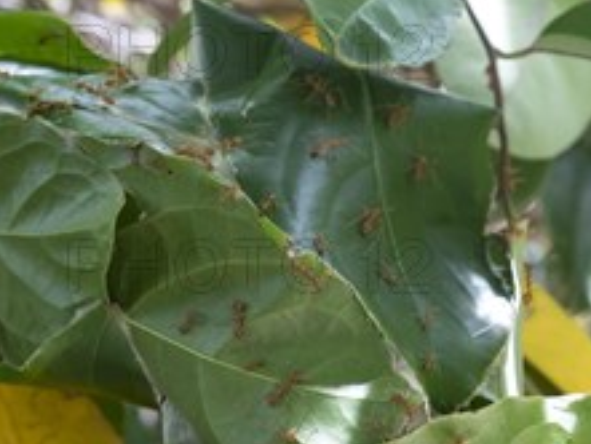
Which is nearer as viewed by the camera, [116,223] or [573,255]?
[116,223]

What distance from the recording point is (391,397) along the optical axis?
443mm

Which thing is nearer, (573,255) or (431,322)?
(431,322)

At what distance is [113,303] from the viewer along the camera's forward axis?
1.61ft

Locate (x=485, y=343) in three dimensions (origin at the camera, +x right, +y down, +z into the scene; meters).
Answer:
(0.05, 0.03, 0.47)

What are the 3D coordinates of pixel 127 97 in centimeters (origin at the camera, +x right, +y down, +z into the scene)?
(-5, -4, 52)

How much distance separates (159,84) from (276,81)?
4 centimetres

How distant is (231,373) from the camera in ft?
1.50

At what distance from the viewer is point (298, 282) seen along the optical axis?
45 cm

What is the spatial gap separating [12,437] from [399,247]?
15 cm

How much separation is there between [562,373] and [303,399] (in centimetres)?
18

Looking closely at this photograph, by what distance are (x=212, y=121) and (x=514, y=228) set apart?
4.0 inches

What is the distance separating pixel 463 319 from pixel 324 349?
43mm

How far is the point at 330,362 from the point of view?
451 mm

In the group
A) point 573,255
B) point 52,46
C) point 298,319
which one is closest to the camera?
point 298,319

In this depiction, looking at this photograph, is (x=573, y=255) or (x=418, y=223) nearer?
(x=418, y=223)

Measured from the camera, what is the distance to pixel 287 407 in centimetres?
45

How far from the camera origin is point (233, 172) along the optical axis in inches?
19.5

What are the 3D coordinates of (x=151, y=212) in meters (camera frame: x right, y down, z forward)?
(-0.04, 0.00, 0.48)

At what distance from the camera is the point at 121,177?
48cm

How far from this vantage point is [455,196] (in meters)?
0.52

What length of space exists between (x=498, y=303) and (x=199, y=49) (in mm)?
124

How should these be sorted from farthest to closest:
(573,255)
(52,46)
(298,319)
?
(573,255)
(52,46)
(298,319)
